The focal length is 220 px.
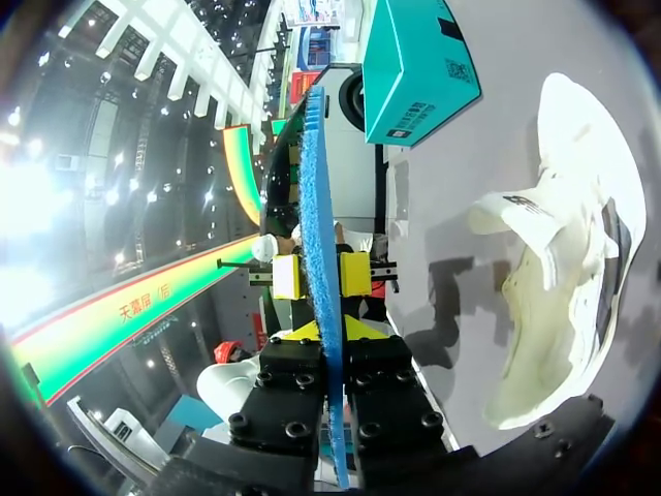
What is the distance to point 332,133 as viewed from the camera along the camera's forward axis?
2415mm

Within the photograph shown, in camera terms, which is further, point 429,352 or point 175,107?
point 175,107

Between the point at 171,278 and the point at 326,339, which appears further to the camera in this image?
the point at 171,278

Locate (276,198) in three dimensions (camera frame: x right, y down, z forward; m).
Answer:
(-0.735, -0.484, 2.636)

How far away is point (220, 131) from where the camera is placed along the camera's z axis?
558.8 cm

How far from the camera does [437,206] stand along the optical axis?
45.3 centimetres

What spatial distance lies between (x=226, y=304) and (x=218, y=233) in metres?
2.246

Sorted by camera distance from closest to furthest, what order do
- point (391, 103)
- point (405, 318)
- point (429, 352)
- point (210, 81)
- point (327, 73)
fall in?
point (391, 103)
point (429, 352)
point (405, 318)
point (327, 73)
point (210, 81)

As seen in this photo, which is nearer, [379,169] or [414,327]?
[414,327]

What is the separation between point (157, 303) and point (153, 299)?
0.510ft

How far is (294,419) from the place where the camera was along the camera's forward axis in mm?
48

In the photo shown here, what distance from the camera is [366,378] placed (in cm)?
6.6

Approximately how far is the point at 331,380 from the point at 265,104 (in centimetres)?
762.8

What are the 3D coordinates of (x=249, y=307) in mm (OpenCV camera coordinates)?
(-2620, 2124, 6097)

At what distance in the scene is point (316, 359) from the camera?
0.231 ft

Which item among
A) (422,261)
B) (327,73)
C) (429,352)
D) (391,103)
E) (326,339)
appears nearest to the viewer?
(326,339)

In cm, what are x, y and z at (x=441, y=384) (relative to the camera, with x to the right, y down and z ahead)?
(23.5, 32.5, 36.1)

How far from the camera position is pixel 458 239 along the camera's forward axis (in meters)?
0.369

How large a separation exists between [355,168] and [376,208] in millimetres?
525

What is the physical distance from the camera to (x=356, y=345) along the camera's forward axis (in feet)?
0.262

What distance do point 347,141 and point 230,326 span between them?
6.411 m

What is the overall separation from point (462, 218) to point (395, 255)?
468 mm

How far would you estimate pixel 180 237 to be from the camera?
15.565ft
